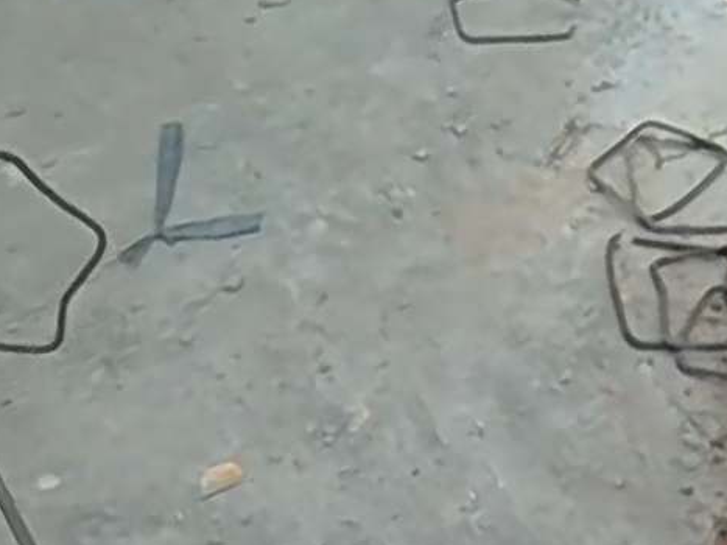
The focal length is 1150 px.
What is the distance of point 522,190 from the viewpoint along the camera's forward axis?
0.853 meters

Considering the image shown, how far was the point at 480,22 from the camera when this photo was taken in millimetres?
1014

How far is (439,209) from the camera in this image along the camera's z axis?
0.836 meters

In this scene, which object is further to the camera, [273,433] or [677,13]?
[677,13]

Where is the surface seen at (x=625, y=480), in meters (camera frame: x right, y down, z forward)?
(0.149, 0.118, 0.652)

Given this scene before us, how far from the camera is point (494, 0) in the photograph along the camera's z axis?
1.047m

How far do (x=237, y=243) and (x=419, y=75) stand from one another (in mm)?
243

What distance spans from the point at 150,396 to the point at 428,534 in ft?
0.646

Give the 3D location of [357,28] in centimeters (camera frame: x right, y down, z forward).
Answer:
(-0.5, -21.3, 102.0)

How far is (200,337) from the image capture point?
29.13 inches

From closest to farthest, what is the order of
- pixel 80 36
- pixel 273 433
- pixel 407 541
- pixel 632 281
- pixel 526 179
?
pixel 407 541
pixel 273 433
pixel 632 281
pixel 526 179
pixel 80 36

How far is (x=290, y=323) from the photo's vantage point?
748 mm

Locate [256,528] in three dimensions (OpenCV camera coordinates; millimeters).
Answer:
(-59, 141, 627)

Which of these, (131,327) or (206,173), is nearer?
(131,327)

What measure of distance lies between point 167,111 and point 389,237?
232mm

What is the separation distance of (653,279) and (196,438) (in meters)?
0.320

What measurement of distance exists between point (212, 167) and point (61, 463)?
0.283 metres

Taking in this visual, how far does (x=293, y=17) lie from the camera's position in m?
1.042

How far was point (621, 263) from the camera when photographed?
0.781 metres

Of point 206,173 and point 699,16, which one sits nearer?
point 206,173

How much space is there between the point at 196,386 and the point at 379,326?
12.4 cm

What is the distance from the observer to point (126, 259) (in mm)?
783

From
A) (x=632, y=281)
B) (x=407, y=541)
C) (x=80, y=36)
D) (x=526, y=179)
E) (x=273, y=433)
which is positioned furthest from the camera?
(x=80, y=36)
